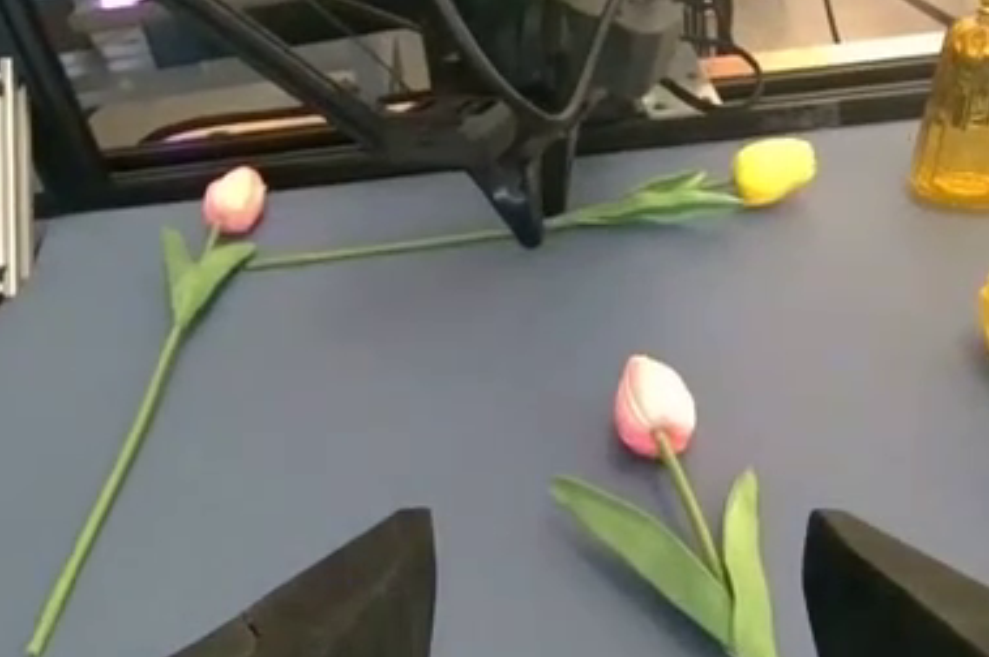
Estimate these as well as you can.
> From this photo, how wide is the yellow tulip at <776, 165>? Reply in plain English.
It measures about 1.8 inches.
